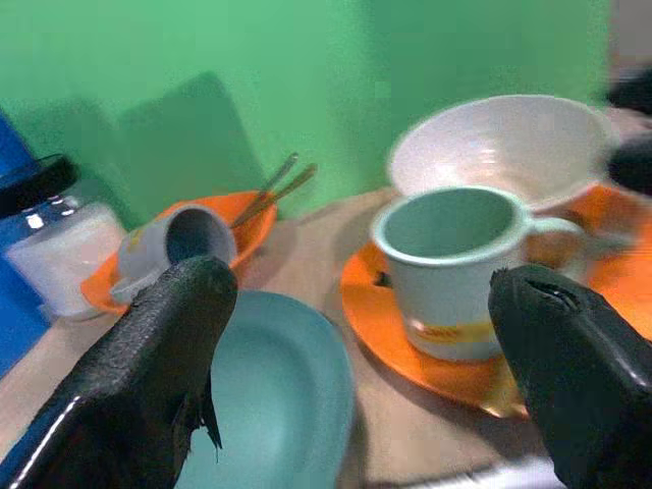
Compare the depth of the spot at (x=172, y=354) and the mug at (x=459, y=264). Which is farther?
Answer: The mug at (x=459, y=264)
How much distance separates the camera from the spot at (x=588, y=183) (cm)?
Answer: 27.5 centimeters
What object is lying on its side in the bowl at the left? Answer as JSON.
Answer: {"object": "mug"}
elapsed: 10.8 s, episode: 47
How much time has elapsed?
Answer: 10.8 seconds have elapsed.
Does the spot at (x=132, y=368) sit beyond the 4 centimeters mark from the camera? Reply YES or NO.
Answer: YES
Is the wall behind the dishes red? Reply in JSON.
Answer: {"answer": "no"}
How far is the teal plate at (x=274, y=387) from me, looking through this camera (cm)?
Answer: 27.3 centimeters
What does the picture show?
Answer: Dark gripper fingers reach over a tabletop with mugs, bowls and plates in front of a green wall.
